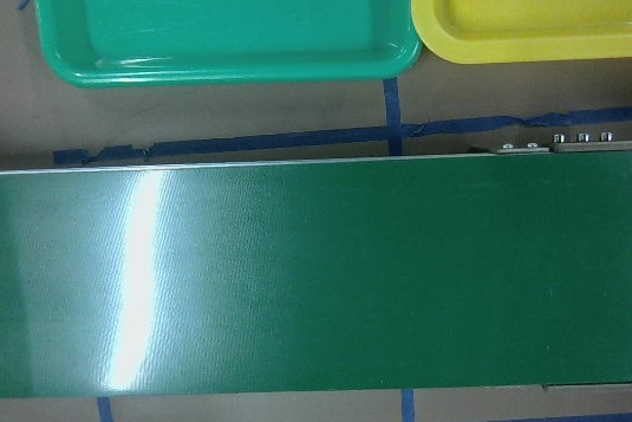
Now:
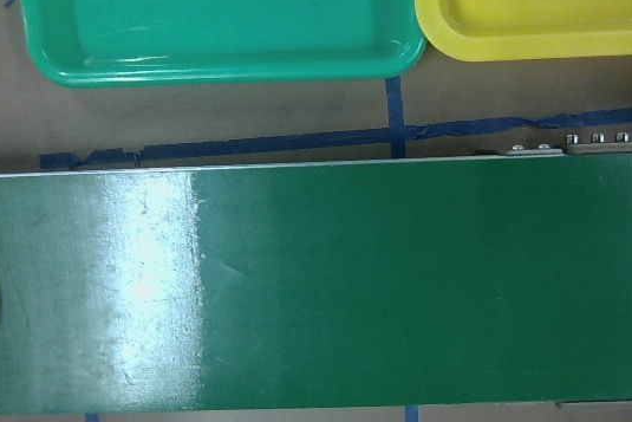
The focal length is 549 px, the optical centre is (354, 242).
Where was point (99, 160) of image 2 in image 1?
[110, 156]
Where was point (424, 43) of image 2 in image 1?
[420, 46]
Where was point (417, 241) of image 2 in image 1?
[413, 234]
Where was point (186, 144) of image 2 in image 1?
[192, 141]
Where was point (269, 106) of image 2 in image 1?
[273, 105]
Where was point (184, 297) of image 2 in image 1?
[188, 287]
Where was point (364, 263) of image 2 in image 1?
[363, 254]
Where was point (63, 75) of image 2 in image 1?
[75, 75]
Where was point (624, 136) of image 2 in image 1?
[607, 135]
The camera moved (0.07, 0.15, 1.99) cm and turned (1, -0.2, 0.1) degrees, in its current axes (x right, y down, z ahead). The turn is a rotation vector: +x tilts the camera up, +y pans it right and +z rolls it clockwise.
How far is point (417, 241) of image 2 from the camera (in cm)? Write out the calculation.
Match in image 1: (413, 234)
Lens distortion: small
With the camera's turn undone = (413, 234) rotated by (-1, 0.2, -0.1) degrees = (415, 243)
Disparity in x = 415 - 417 = -2 px, too small to triangulate
Depth ≈ 31.9 cm
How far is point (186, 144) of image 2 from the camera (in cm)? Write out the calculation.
Match in image 1: (192, 141)
Lens distortion: small
With the camera's turn undone = (192, 141) rotated by (-1, 0.2, -0.1) degrees = (194, 151)
Disparity in x = 194 - 186 = 8 px, too small to triangulate
Depth ≈ 37.9 cm
